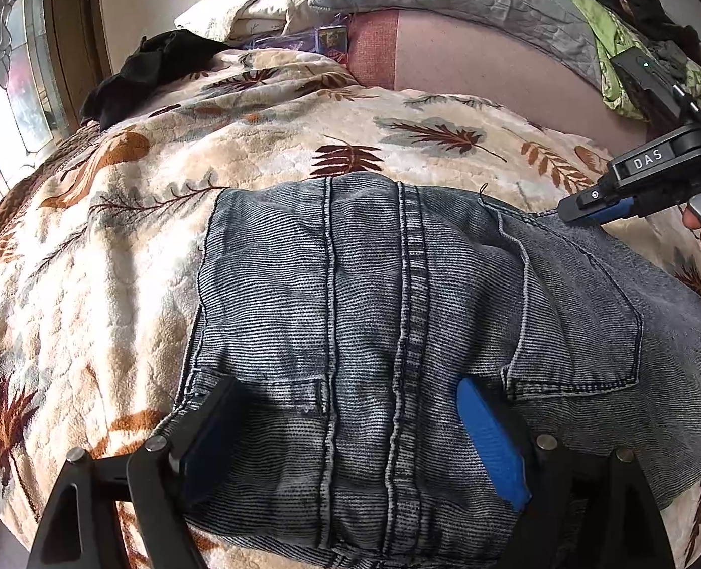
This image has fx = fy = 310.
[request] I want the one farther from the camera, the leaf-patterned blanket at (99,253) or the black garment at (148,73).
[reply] The black garment.
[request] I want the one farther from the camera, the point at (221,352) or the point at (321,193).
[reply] The point at (321,193).
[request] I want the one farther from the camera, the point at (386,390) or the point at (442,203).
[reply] The point at (442,203).
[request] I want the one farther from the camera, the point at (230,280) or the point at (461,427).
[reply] The point at (230,280).
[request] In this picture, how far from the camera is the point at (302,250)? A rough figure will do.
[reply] 132 mm.
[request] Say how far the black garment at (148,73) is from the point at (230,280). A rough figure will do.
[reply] 591 mm.
